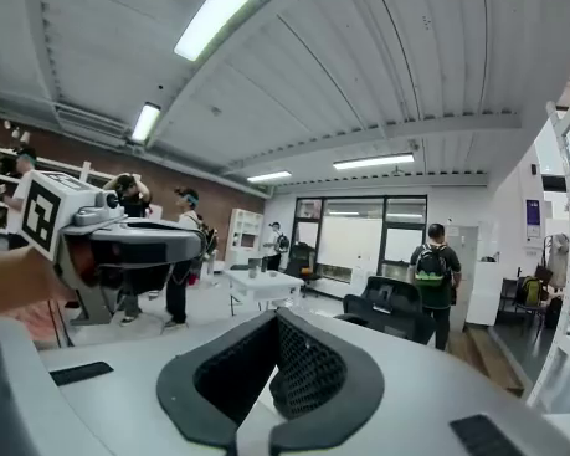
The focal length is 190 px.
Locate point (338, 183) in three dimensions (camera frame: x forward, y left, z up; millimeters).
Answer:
(4771, -1404, 1162)

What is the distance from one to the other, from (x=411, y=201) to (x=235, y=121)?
4023 millimetres

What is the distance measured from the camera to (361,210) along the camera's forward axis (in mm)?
4632

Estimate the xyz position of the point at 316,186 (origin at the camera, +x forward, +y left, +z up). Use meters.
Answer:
(5.142, -0.871, 1.137)

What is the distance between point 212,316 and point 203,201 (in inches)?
128.23

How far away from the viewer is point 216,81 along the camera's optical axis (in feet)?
5.784

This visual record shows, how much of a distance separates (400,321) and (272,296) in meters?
1.493

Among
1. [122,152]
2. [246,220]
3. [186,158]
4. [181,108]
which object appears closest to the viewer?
[181,108]

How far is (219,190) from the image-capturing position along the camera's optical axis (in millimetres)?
5103

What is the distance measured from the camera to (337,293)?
4245 millimetres

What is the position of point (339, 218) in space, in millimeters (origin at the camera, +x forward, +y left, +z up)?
(4996, -1477, 262)

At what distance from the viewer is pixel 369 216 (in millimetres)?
4493

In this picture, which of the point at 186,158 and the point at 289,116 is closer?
the point at 289,116

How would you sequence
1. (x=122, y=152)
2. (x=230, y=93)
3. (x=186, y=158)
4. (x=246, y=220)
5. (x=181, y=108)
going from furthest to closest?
(x=246, y=220), (x=186, y=158), (x=122, y=152), (x=181, y=108), (x=230, y=93)

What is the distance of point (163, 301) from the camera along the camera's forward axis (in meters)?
2.631

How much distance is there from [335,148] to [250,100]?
4.741 ft

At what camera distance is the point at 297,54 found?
134.6cm

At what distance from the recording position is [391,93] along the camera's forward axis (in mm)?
1629

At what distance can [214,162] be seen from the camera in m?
4.529

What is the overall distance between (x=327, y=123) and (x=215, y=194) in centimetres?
369.0

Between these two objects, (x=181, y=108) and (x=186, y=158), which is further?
(x=186, y=158)

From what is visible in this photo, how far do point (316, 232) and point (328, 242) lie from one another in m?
0.440

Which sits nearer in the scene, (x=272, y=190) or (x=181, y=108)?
(x=181, y=108)
